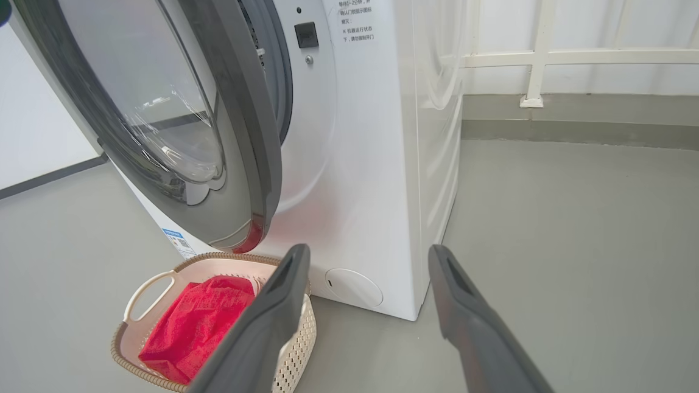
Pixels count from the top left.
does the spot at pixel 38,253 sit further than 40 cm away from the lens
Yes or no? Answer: yes
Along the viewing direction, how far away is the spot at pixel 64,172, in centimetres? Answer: 122.6
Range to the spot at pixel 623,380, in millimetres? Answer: 359
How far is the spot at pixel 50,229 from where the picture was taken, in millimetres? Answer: 956
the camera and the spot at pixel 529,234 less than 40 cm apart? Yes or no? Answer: no
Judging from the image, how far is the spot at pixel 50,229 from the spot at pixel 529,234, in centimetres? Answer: 138.7
